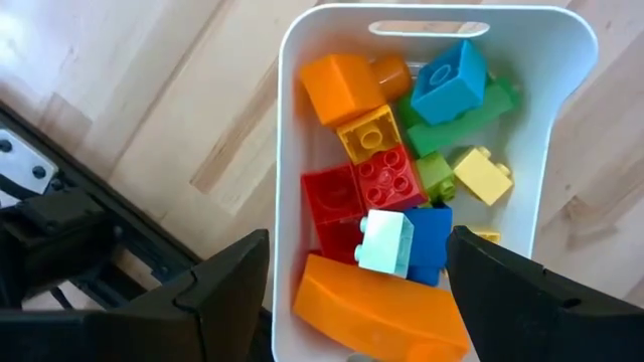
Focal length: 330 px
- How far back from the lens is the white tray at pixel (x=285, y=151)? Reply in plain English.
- Looks like 163mm.
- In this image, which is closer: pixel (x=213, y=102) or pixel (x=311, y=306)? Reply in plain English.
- Pixel (x=311, y=306), by the look of it.
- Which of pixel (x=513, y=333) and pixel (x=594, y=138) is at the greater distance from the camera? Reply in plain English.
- That's pixel (x=594, y=138).
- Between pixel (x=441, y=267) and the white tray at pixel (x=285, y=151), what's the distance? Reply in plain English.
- I'd say 126mm.
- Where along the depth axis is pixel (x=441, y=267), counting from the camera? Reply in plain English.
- It's 209mm away.
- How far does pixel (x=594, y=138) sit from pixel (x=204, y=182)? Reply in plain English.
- I'd say 275mm.
